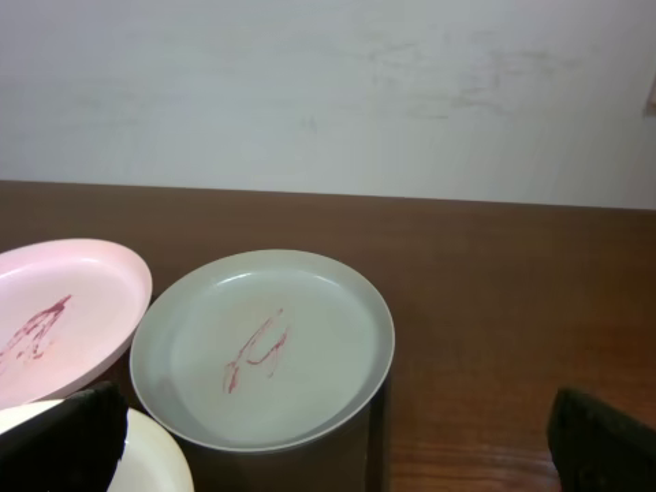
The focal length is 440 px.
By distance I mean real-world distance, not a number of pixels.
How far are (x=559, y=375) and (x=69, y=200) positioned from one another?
616mm

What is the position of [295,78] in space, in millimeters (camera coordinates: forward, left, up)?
(565, 41, 214)

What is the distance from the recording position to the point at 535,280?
44.2cm

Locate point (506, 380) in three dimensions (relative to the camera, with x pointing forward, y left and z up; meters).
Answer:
(0.327, -0.133, -0.100)

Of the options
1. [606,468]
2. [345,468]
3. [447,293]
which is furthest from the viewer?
[447,293]

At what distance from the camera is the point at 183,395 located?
0.998 ft

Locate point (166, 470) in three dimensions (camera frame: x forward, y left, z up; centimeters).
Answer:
(24.1, 8.8, -12.2)

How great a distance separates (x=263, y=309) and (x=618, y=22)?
0.51 metres

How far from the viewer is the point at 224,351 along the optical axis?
0.33 meters

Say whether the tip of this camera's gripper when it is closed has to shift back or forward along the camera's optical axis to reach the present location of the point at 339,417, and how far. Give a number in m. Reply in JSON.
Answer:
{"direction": "forward", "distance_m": 0.186}

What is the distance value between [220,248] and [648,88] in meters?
0.54

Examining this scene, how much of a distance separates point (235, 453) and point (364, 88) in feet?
1.48

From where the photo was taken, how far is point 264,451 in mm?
259

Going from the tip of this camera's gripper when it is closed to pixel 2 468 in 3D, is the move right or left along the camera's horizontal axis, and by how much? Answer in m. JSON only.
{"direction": "left", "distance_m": 0.047}

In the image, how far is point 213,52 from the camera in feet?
1.83

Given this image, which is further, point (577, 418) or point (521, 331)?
point (521, 331)

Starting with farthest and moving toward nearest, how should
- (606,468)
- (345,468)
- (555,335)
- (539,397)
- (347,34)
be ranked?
(347,34) → (555,335) → (539,397) → (345,468) → (606,468)

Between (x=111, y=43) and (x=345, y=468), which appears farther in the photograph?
(x=111, y=43)

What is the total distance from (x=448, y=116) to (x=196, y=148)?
34.5 cm

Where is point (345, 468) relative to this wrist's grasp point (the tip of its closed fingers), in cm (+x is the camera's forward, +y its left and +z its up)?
(17.0, -0.9, -9.9)

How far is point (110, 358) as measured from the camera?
31.4cm

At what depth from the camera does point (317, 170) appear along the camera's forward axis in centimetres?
62.0

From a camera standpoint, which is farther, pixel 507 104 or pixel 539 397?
pixel 507 104

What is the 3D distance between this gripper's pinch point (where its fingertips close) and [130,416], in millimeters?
220

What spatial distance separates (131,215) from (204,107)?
0.17 metres

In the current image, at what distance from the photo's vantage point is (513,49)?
52.4cm

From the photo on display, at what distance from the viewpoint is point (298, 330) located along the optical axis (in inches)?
13.84
